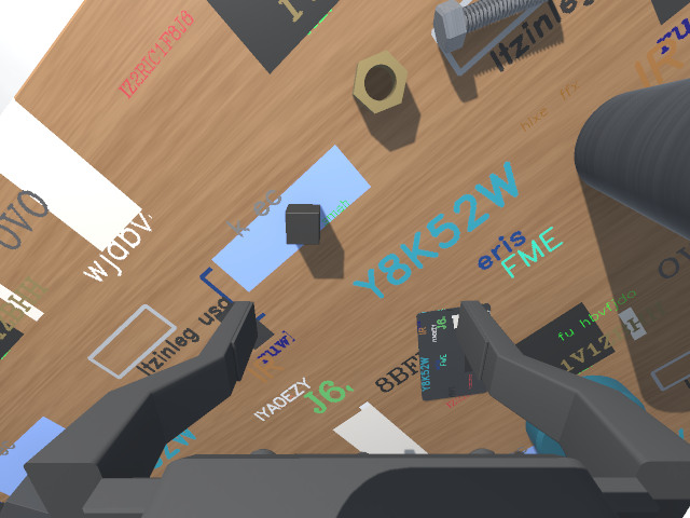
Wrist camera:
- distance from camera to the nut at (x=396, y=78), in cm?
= 17.7
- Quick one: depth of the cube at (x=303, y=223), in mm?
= 200
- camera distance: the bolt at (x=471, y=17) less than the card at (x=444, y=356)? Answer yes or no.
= Yes.
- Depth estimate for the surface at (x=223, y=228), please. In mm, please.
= 219
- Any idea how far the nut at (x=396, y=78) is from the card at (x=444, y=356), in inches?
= 7.8
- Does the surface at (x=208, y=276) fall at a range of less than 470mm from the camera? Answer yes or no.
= Yes.
